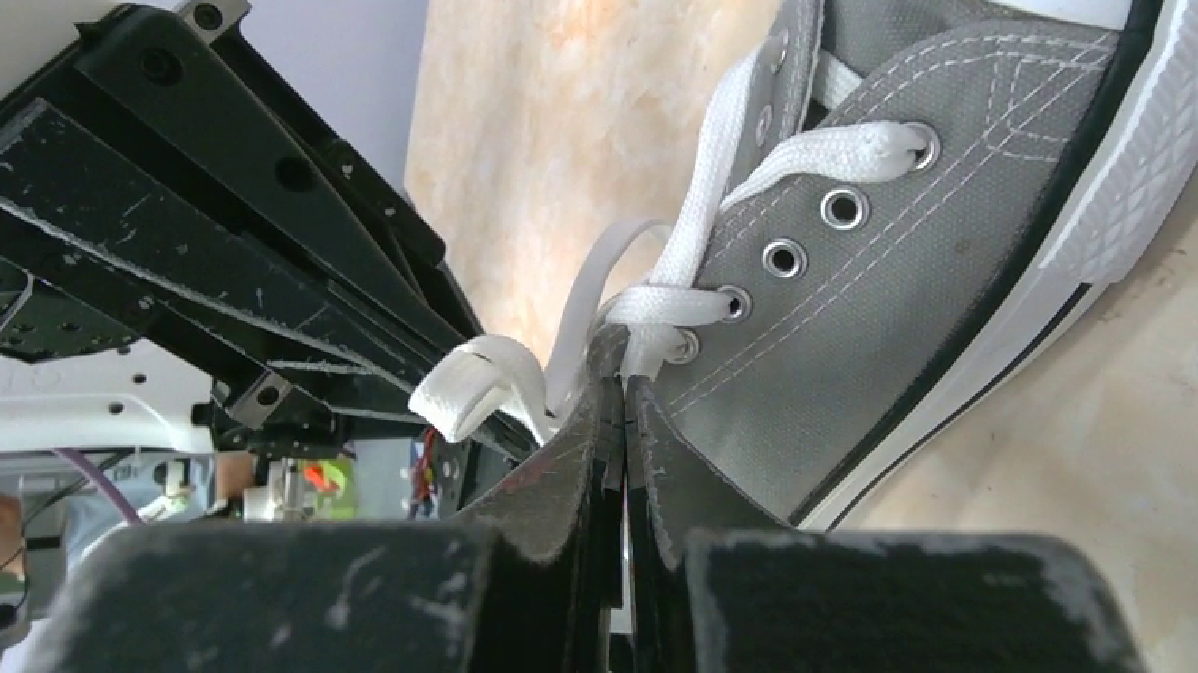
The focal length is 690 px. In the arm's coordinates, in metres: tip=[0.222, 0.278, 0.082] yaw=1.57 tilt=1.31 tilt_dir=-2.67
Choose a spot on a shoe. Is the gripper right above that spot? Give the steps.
Shoe: pixel (950, 146)
Where the gripper would land: (708, 394)
Offset right in the picture ~ 0.062 m
Offset up in the picture ~ 0.041 m
Picture right, in the arm's axes = (cos(yaw), sin(yaw)) = (cos(1.57), sin(1.57)) = (0.001, 1.000)
Picture up, in the arm's axes = (-sin(yaw), cos(yaw)) = (-1.000, 0.001)
Move = offset right * picture right + offset up * picture up = 0.062 * (0.001, 1.000) + 0.041 * (-1.000, 0.001) = (-0.041, 0.062) m
Target = tip + move = (0.222, 0.278) + (-0.041, 0.062) = (0.181, 0.340) m
Distance to move = sqrt((-0.041)**2 + 0.062**2) = 0.074 m
Lined up (within 0.02 m)? 0.074 >= 0.02, so no
